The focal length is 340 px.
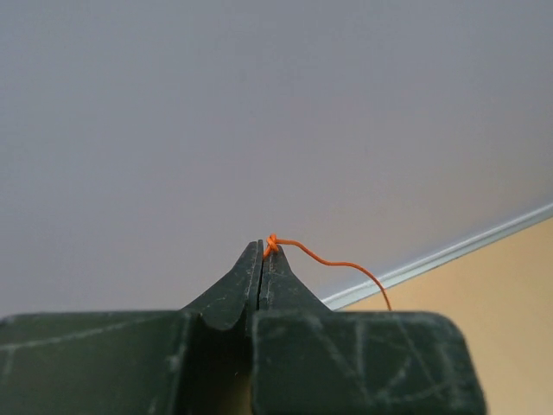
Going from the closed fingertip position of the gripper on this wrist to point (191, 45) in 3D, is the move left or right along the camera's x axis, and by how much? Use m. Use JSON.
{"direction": "left", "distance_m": 0.092}

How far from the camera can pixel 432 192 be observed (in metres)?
0.642

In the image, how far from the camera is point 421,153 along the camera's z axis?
57.4 cm

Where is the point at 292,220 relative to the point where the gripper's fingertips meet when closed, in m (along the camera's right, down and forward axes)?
(0.029, -0.002, 0.433)

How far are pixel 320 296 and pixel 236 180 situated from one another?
363 millimetres

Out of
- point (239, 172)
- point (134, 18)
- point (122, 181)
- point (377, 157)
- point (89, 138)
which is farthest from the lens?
point (377, 157)

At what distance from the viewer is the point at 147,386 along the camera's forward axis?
0.030 meters

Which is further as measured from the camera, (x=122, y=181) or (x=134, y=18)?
(x=122, y=181)

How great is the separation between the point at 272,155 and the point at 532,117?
48.4 centimetres

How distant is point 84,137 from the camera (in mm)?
400

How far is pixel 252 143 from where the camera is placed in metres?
0.472

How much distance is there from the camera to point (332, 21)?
1.328ft

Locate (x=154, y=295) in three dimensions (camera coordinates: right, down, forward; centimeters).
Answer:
(-22.0, 14.6, 59.4)

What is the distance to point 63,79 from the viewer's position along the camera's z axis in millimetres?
359

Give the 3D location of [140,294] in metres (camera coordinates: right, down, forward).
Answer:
(-0.240, 0.142, 0.583)

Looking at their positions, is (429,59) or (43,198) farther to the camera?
(429,59)

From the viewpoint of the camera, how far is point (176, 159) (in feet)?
1.486

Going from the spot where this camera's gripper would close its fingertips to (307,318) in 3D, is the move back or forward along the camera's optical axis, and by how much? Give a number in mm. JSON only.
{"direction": "back", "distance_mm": 116}

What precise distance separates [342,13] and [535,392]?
616 mm

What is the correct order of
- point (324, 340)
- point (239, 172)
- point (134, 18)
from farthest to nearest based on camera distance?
point (239, 172), point (134, 18), point (324, 340)

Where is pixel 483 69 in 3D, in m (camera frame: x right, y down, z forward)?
(0.311, -0.217, 0.508)

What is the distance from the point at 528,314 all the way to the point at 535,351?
0.069 m

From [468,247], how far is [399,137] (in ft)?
1.171

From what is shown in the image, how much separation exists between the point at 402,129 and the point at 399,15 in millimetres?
166

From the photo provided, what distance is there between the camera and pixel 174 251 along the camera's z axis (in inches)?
21.56

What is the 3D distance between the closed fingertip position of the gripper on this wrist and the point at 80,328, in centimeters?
11.7

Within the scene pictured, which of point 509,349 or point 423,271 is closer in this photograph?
point 509,349
